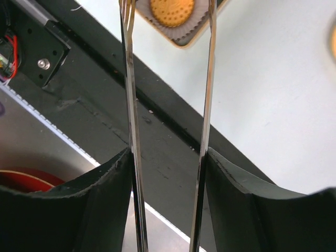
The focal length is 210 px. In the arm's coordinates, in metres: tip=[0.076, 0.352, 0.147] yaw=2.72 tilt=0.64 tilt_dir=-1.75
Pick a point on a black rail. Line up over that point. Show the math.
Black rail: at (168, 126)
Where the gripper would land: (187, 113)
Offset right in the image ≈ -0.026 m
Offset up in the image ≈ -0.018 m
Image right, in the arm's axes = (cos(yaw), sin(yaw)) = (cos(2.72), sin(2.72)) = (-0.912, 0.409)
Image up, in the arm's axes = (-sin(yaw), cos(yaw)) = (-0.409, -0.912)
Move = offset right · image right + offset up · image up = -0.026 · (-0.912, 0.409) + (-0.018) · (-0.409, -0.912) = (0.031, 0.006) m
Target = tip + move = (0.076, 0.352) + (0.031, 0.006) = (0.107, 0.358) m
Length of the move = √(0.031² + 0.006²) = 0.032 m
Lined up before moving (within 0.02 m)? 0.032 ≥ 0.02, so no
